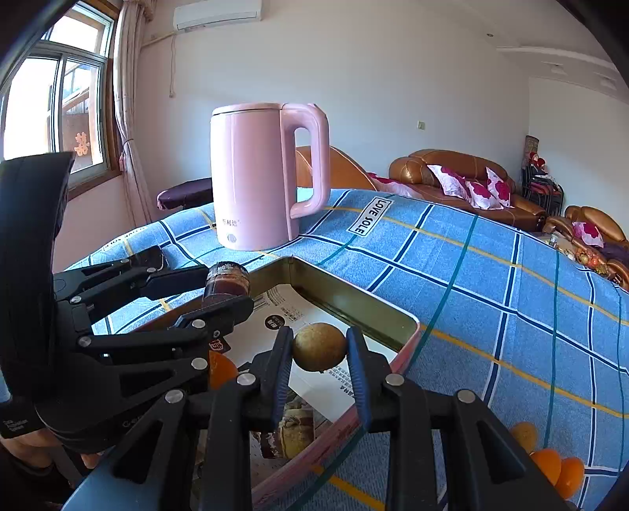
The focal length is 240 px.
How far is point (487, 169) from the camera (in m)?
2.24
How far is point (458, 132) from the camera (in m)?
2.25
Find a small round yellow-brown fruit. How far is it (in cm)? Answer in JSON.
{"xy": [319, 347], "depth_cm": 10.8}
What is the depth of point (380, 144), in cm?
219.1
